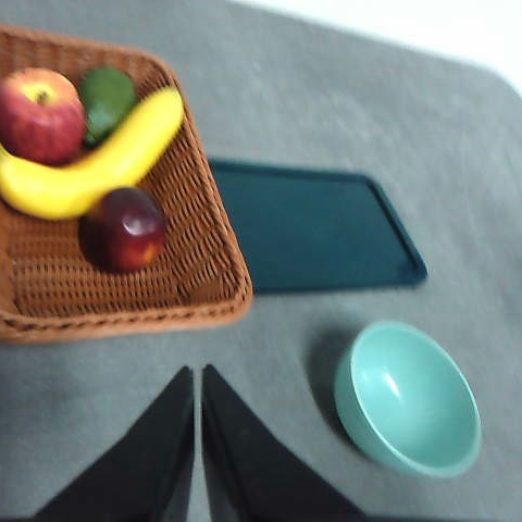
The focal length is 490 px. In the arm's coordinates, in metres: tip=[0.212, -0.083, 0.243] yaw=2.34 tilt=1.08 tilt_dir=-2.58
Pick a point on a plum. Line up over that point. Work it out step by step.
Plum: at (127, 226)
Spot straight below the gripper: below the image
Offset right in the image ≈ 0.001 m
Offset up in the image ≈ 0.184 m
Image right, in the arm's axes = (cos(yaw), sin(yaw)) = (cos(2.34), sin(2.34)) = (-0.696, 0.718)
Image up, in the arm's axes = (-sin(yaw), cos(yaw)) = (-0.718, -0.696)
Move = offset right × image right + offset up × image up = 0.001 × (-0.696, 0.718) + 0.184 × (-0.718, -0.696) = (-0.133, -0.127) m
Target = tip + move = (0.212, -0.083) + (-0.133, -0.127) = (0.079, -0.210) m
Length of the move = √((-0.133)² + (-0.127)²) = 0.184 m
Lined up to begin with (within 0.02 m)? 0.184 ≥ 0.02, so no
